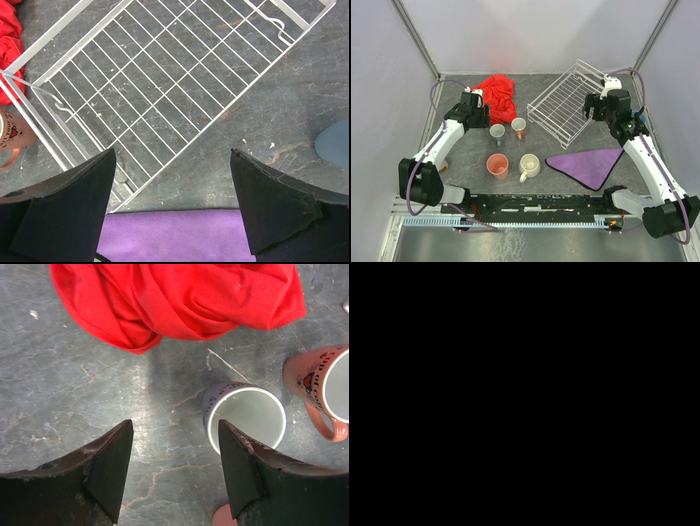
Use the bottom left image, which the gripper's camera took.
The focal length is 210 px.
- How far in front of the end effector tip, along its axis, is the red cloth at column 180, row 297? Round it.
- 12 cm
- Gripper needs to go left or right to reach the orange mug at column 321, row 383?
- Right
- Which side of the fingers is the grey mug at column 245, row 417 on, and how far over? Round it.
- 8 cm right
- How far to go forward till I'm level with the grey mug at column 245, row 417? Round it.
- 5 cm
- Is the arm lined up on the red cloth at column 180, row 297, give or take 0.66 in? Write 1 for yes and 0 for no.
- 0
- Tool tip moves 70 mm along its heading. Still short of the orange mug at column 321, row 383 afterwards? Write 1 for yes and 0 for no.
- 0
